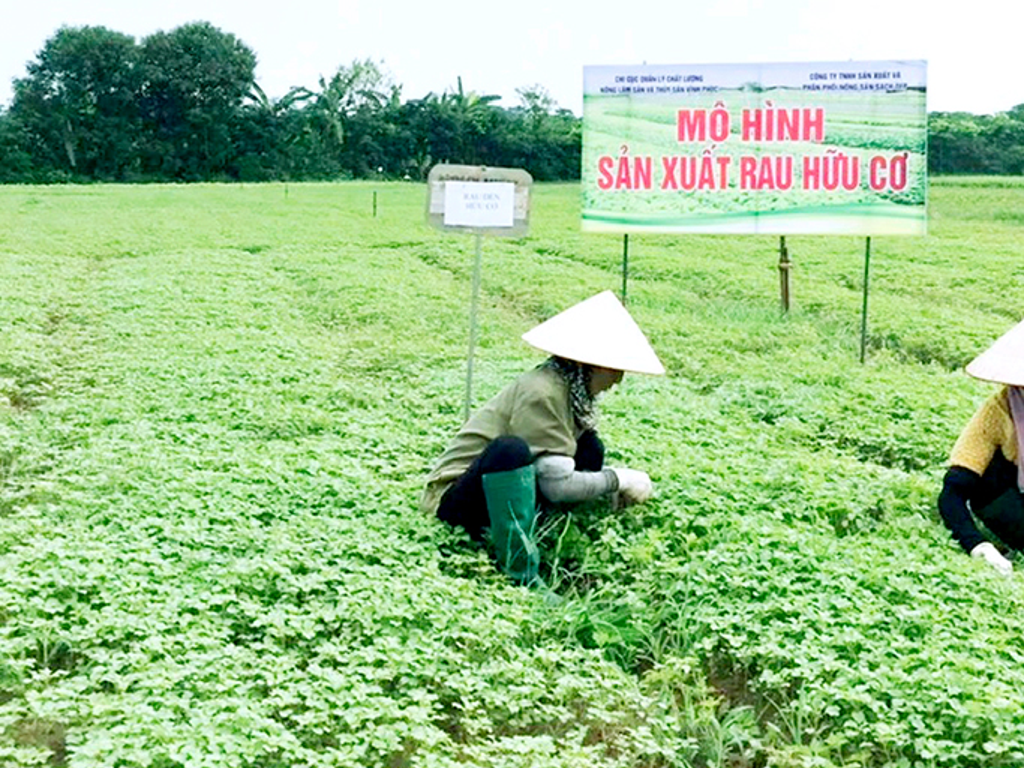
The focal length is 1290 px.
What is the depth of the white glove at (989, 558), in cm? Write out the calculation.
Endpoints: (973, 548), (1012, 571)
Real size ≈ 20.5 cm
Size in the image = sqrt((1012 - 973)^2 + (571 - 548)^2) = 45 px
Distance from the camera = focal length * real size / size in the image = 1290 * 20.5 / 45 = 587.7 cm
